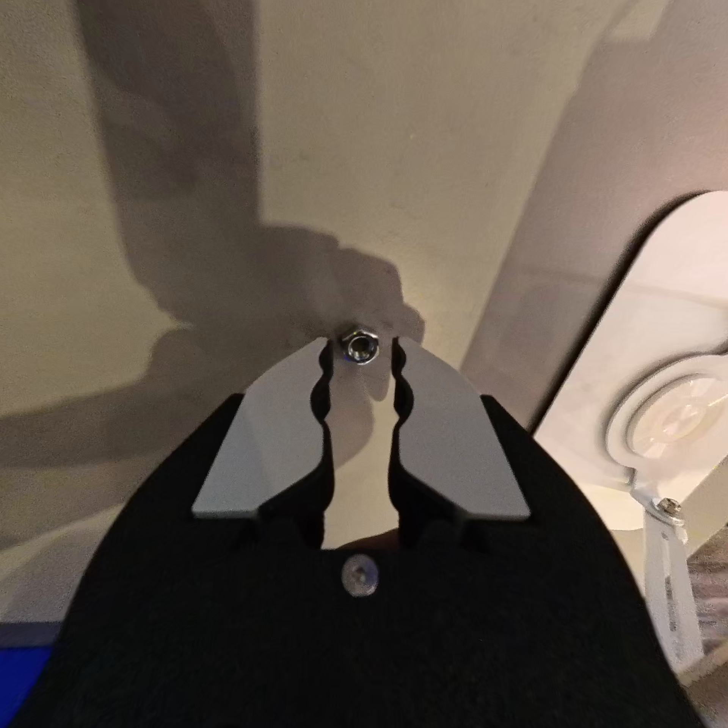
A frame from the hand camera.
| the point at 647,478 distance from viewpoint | 22 cm. |
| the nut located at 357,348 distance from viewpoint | 14 cm. |
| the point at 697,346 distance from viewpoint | 18 cm. |
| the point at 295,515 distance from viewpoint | 7 cm. |
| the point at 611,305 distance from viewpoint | 15 cm. |
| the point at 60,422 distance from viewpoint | 14 cm. |
